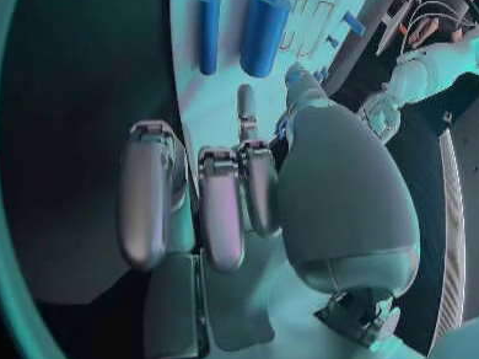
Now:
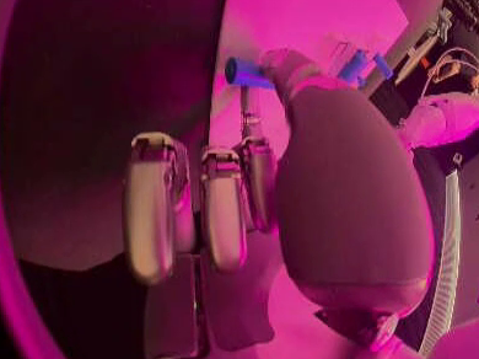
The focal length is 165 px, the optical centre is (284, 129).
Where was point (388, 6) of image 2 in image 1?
out of view
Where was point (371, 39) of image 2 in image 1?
out of view
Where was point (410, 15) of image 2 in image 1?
out of view
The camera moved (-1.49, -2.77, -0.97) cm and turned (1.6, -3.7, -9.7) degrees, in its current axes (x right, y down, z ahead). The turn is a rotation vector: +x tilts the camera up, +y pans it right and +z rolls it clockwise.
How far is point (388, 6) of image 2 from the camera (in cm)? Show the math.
Same point in image 1: out of view, so can't triangulate
Depth by eye ~ 17.9 cm
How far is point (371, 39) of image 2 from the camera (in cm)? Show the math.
Same point in image 1: out of view, so can't triangulate
Depth by eye ~ 22.3 cm
